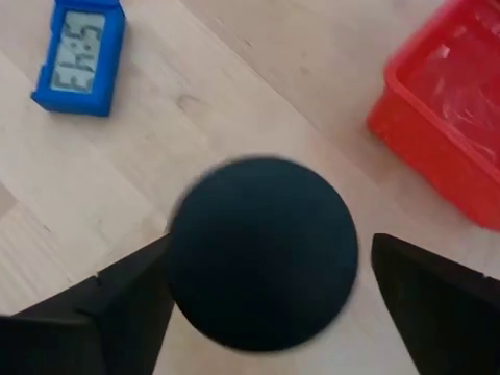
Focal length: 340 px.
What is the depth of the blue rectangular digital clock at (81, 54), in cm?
16.8
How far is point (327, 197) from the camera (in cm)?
7.8
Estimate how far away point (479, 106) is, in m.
0.197
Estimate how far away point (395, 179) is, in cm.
18.7
